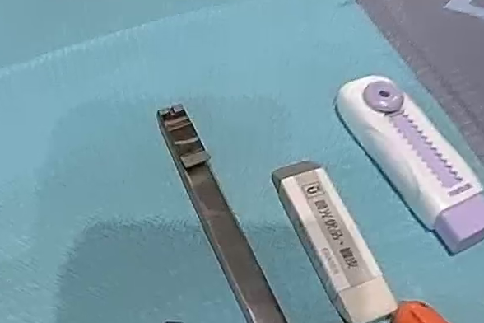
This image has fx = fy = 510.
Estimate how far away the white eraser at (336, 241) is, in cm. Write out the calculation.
Real span ≈ 1.7 cm
Edge pixels: (309, 256), (358, 231)
Span in pixels = √((358 − 309)² + (256 − 231)²) = 55 px
Depth = focal length × real span ÷ span in pixels = 510 × 1.7 ÷ 55 = 15.8 cm
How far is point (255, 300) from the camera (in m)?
0.149
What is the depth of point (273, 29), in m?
0.230
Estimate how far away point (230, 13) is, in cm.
23.6
